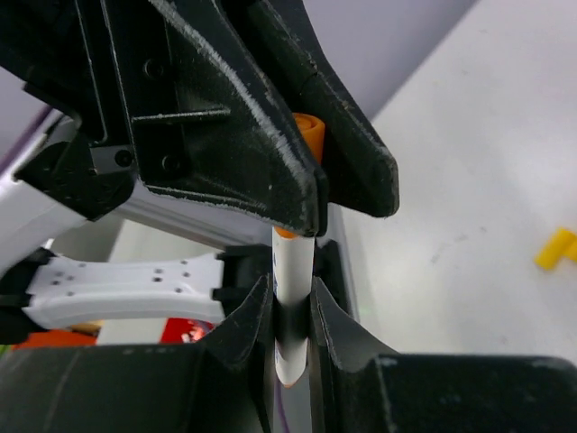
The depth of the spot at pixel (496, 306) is 27.3 centimetres.
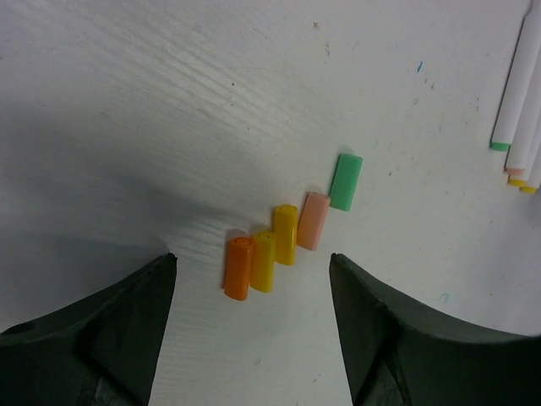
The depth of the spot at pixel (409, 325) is 7.6 centimetres.
